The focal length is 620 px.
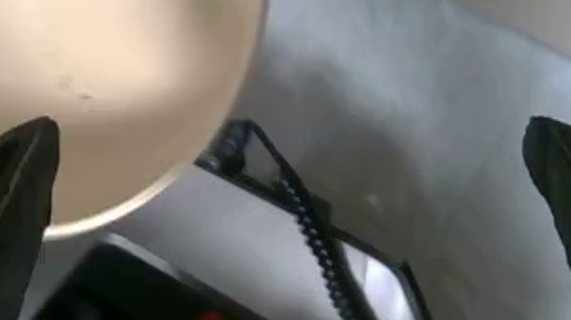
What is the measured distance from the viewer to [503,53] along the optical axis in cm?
69.1

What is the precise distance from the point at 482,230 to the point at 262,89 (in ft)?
1.015

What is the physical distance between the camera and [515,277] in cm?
69.6

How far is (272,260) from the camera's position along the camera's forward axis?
53.1 cm

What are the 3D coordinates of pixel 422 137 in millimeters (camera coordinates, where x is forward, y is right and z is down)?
(732, 158, -27)

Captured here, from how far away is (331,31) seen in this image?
0.759m

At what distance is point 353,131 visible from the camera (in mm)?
755

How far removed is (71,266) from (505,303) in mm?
466

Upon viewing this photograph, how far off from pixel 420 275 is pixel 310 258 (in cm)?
25.0

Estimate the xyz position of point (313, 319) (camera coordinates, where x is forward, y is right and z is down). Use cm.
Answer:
(52.5, 2.3, 13.4)

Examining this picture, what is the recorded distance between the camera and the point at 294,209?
0.538 metres

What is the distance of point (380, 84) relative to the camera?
2.448 ft

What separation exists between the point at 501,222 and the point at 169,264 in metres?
0.377

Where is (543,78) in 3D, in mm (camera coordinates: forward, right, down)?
(682, 277, -88)

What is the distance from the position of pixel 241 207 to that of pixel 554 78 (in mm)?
376

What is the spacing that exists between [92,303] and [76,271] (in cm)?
3.3

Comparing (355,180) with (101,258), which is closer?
(101,258)

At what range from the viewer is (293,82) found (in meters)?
0.774

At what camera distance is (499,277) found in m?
0.704
